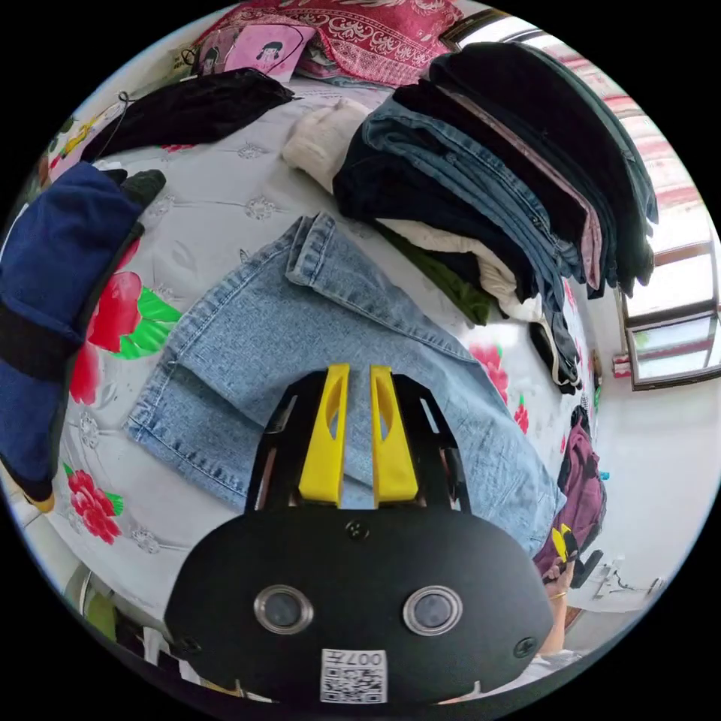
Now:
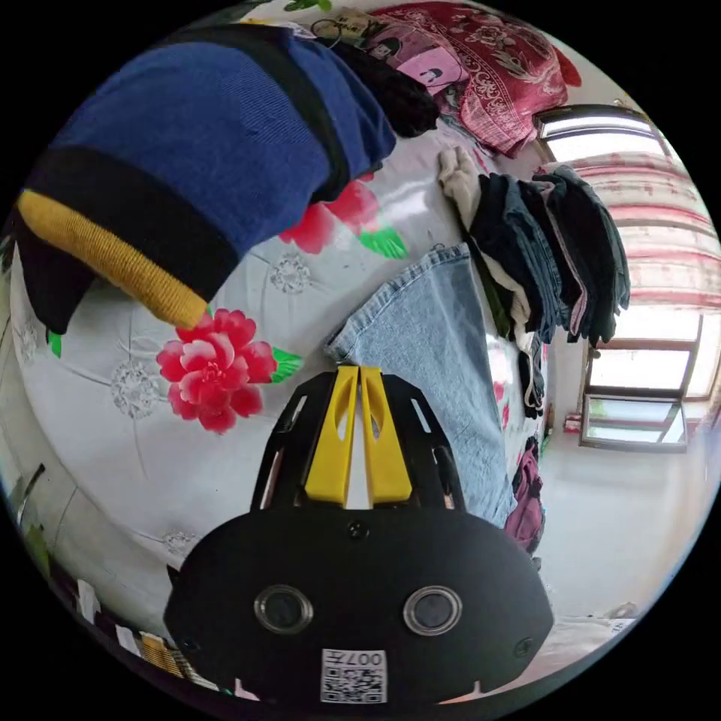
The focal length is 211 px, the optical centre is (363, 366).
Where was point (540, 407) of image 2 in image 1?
[576, 380]
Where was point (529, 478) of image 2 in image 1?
[582, 457]
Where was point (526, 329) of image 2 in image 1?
[519, 298]
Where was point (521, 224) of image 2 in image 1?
[404, 137]
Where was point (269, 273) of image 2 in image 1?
[82, 442]
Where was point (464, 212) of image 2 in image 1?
[320, 174]
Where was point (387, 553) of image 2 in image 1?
on the gripper
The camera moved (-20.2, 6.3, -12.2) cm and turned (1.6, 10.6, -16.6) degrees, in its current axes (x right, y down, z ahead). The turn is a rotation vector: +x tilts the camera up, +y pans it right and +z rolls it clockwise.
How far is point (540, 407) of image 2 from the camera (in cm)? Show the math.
In image 1: (576, 380)
Lens distortion: too large to triangulate
Depth ≈ 65.9 cm
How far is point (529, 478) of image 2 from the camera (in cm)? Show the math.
In image 1: (582, 457)
Lens distortion: too large to triangulate
Depth ≈ 81.0 cm
